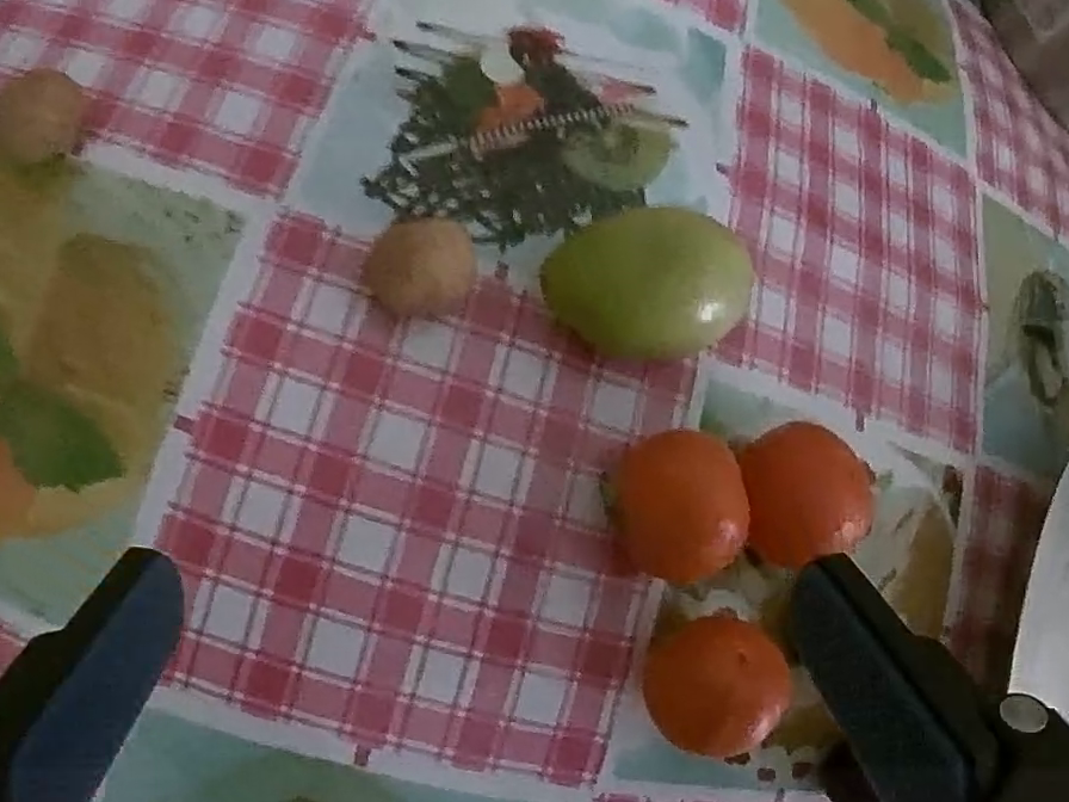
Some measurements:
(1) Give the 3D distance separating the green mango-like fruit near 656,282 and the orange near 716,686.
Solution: 95 mm.
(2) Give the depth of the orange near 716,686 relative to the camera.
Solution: 149 mm.
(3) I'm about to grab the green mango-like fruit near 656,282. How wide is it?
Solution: 36 mm.
